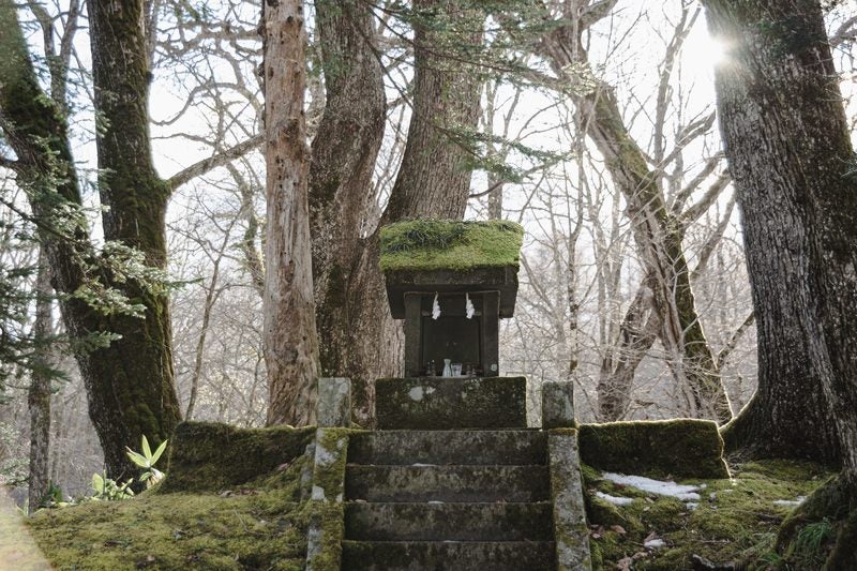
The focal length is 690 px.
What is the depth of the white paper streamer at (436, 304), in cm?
573.4
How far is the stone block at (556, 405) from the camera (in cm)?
484.0
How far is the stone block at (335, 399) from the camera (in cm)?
495.3
